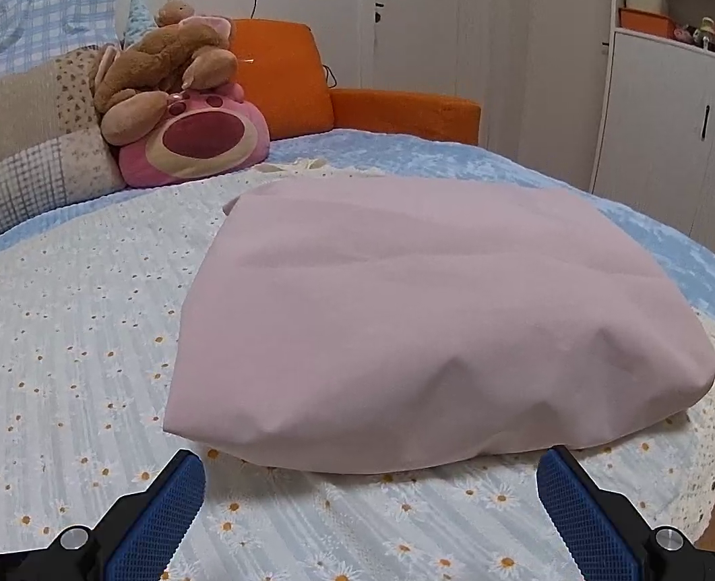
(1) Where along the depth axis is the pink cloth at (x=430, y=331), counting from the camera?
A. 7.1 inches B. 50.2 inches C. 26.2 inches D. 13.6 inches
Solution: A
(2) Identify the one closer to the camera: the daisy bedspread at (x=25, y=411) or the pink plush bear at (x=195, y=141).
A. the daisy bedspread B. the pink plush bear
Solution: A
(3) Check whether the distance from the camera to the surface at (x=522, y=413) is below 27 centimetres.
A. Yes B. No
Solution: A
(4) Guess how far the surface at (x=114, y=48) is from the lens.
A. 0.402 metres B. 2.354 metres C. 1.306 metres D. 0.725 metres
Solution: D
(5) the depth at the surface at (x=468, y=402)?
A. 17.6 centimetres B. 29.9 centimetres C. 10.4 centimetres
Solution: A
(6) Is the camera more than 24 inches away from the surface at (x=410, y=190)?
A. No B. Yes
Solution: A
